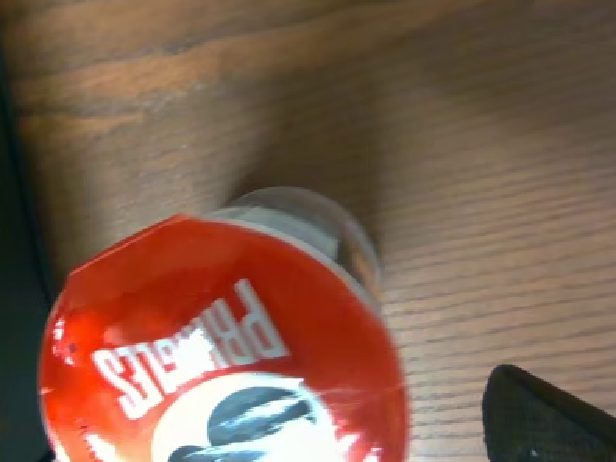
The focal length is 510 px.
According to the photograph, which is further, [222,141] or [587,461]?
[222,141]

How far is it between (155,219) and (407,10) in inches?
4.60

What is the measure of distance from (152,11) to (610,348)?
198 mm

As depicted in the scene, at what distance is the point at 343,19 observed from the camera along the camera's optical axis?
0.576 ft

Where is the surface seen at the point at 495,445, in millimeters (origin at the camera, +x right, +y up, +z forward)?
(33, -39, 99)

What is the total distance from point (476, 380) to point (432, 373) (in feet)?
0.048

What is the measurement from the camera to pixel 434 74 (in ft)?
0.577

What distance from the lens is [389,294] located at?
18.8 cm

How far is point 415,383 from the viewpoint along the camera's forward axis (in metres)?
0.192

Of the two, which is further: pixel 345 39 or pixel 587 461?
pixel 345 39

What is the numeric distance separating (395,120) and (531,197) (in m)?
0.051

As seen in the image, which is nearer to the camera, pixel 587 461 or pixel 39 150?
pixel 587 461

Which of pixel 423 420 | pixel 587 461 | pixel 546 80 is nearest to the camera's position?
pixel 587 461

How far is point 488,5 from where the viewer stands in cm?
17.2

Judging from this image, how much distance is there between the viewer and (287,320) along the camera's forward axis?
0.297 feet

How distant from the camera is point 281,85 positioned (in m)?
0.181

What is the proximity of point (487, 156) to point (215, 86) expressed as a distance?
97 millimetres

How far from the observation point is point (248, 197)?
18.0 centimetres

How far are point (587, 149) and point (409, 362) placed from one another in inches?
3.62

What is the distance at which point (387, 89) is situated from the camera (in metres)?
0.178

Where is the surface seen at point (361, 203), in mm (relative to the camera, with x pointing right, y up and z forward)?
(18, 10, 184)

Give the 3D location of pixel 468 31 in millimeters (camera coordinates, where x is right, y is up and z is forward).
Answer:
(52, 65, 173)

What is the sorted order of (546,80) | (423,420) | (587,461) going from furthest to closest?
(423,420) → (546,80) → (587,461)
